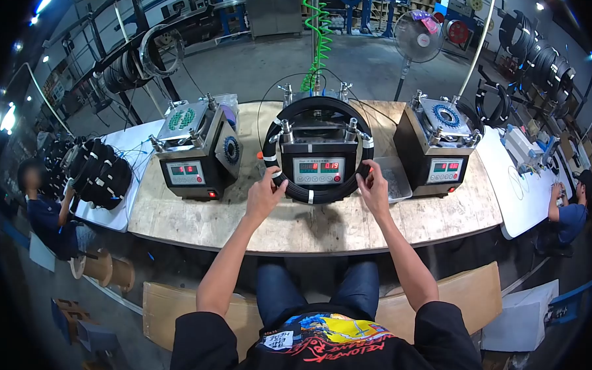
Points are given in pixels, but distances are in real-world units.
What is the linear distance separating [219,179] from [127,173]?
68.1 centimetres

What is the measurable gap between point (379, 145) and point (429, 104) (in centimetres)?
30.4

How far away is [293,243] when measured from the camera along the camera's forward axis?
2.096ft

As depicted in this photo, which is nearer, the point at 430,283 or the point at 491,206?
the point at 430,283

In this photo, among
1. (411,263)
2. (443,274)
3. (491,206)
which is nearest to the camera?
(411,263)

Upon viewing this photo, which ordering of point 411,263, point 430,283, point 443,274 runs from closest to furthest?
point 430,283
point 411,263
point 443,274

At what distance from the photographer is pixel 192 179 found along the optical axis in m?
0.635

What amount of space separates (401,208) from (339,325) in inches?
19.04

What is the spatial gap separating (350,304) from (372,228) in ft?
0.880

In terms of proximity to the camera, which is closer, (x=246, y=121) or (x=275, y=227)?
(x=275, y=227)

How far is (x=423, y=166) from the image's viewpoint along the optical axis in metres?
0.559

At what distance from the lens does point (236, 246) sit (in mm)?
456

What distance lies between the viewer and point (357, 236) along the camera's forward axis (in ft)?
2.071

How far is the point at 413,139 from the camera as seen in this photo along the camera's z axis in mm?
605

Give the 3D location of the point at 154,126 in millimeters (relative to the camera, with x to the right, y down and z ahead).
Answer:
(-973, -382, 1085)

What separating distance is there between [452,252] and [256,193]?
1570mm

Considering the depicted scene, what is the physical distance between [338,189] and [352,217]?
0.470 ft

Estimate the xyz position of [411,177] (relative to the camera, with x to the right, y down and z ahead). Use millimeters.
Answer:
(400, -23, 619)

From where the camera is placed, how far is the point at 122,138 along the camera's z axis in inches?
42.01

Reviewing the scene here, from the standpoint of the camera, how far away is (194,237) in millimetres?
671

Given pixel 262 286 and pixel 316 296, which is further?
pixel 316 296

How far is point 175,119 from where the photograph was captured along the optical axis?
582mm

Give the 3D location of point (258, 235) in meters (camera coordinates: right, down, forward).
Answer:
(-0.126, 0.171, 0.665)
